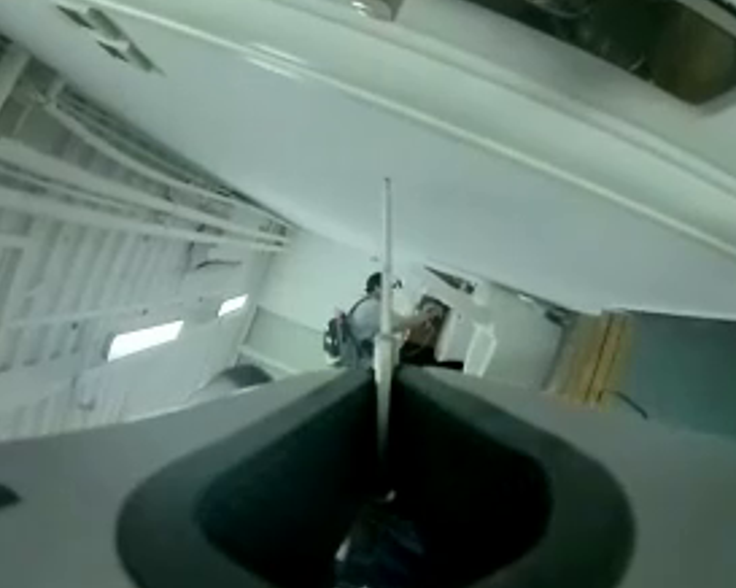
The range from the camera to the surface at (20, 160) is 116.8 cm.
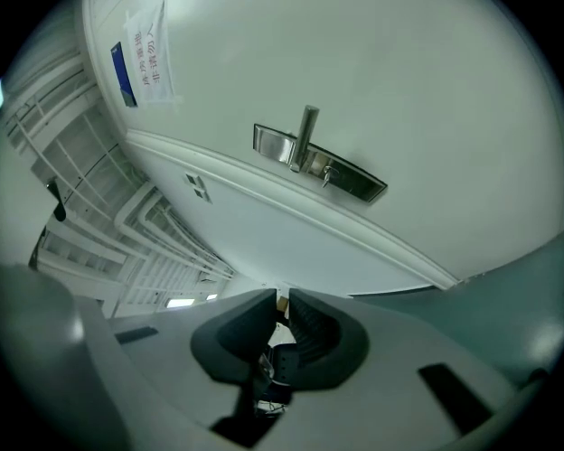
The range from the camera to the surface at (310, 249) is 71.7 cm.
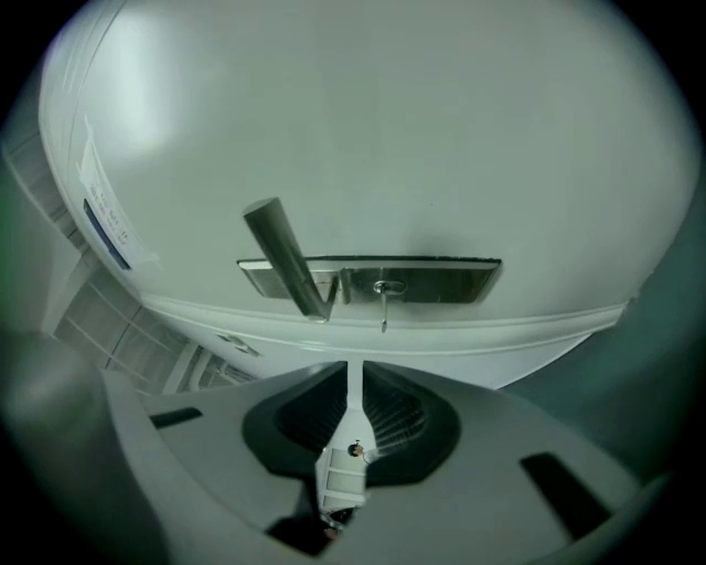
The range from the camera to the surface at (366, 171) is 11.7 cm.
